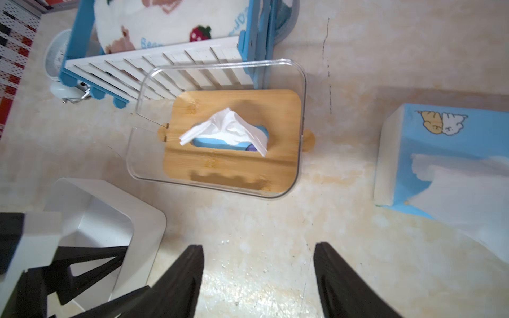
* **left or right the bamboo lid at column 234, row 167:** Left
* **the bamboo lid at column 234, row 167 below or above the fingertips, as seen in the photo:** Above
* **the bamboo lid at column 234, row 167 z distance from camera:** 0.203 meters
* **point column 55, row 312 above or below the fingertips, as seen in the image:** Below
